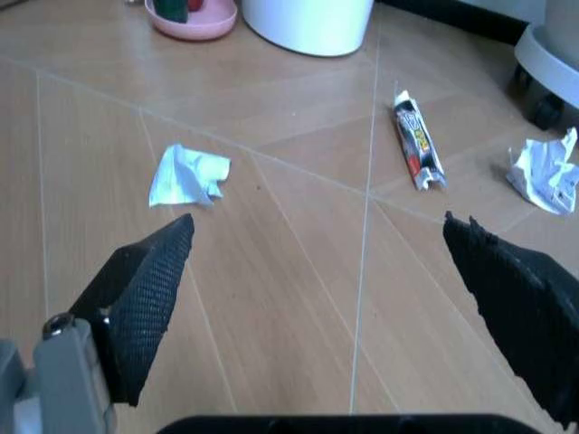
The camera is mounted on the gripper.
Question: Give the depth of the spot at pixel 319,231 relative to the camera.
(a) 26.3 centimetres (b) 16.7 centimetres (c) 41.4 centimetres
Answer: c

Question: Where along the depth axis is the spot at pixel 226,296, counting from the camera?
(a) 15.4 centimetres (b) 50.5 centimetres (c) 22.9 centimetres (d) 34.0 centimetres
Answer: d

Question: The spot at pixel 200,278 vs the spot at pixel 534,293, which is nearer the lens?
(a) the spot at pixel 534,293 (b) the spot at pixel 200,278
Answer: a

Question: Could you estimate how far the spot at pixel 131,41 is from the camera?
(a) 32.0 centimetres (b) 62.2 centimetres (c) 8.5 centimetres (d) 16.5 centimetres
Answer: b

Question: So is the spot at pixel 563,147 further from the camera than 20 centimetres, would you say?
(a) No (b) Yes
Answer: b

